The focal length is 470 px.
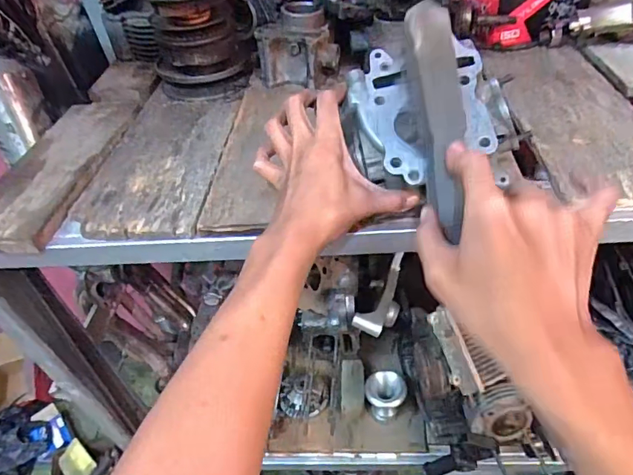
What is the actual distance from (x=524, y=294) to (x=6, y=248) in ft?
1.646

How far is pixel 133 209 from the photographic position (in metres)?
0.526

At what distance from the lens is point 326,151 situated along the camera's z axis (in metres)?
0.400

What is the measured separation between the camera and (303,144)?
16.17 inches

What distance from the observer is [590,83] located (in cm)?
64.5

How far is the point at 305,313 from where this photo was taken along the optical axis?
2.960 ft

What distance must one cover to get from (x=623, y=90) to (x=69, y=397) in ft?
3.027

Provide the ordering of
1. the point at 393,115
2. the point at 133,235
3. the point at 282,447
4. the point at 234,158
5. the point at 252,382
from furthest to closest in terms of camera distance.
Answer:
1. the point at 282,447
2. the point at 234,158
3. the point at 133,235
4. the point at 393,115
5. the point at 252,382

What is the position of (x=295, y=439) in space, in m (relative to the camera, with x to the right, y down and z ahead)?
(-0.039, 0.384, 0.893)

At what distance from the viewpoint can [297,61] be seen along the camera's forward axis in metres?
0.700

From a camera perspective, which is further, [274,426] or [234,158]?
[274,426]

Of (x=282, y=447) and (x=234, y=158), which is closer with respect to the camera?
(x=234, y=158)

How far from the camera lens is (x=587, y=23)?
699 millimetres

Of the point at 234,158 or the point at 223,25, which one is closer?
the point at 234,158

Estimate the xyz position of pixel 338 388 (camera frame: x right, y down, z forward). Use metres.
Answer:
(0.044, 0.299, 0.932)

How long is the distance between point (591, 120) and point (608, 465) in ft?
1.548

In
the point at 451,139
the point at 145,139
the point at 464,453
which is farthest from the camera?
the point at 464,453

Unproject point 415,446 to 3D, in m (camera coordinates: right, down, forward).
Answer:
(0.186, 0.394, 0.879)

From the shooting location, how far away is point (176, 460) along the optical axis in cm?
25.0

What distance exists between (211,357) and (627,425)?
9.31 inches

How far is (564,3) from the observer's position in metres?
0.747

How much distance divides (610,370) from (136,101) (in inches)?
27.50

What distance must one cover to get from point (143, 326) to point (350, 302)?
479mm
